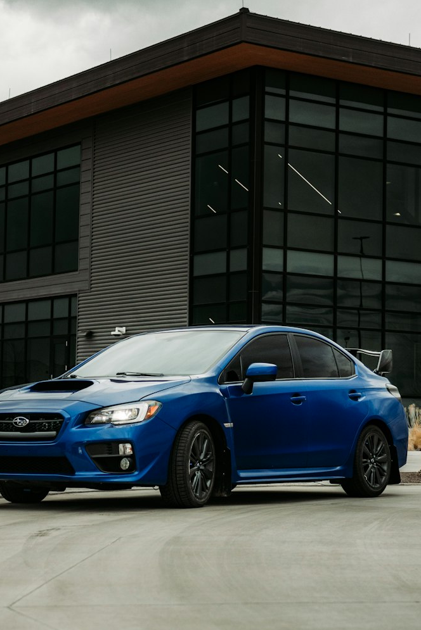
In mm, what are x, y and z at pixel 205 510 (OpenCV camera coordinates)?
(-42, 1693, 11115)

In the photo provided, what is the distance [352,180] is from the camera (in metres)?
31.5

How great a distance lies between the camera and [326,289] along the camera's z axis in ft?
100

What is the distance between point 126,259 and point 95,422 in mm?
22403

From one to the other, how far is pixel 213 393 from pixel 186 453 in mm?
691

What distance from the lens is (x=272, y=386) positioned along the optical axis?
12.1 metres

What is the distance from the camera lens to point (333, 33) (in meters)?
29.2

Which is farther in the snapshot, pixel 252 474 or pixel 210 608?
pixel 252 474

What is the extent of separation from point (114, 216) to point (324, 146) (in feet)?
19.8

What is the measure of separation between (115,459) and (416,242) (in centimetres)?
2278

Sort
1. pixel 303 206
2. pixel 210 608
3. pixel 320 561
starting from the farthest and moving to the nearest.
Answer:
1. pixel 303 206
2. pixel 320 561
3. pixel 210 608

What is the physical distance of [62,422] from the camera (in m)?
10.7

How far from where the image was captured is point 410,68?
30.4 m

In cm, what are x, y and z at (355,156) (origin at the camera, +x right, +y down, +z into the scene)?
(357, -391, 3161)

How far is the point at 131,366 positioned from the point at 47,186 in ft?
83.5

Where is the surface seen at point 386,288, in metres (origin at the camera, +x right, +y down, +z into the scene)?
(4.32, -0.65, 31.54)

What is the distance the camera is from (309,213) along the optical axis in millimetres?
30498

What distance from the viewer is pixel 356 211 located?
103 ft

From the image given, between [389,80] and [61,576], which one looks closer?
[61,576]

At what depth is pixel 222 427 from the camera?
37.4 feet

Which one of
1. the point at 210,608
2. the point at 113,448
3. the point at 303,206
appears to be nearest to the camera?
the point at 210,608

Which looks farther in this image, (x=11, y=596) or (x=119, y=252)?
(x=119, y=252)

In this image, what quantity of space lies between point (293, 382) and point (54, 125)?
82.0ft
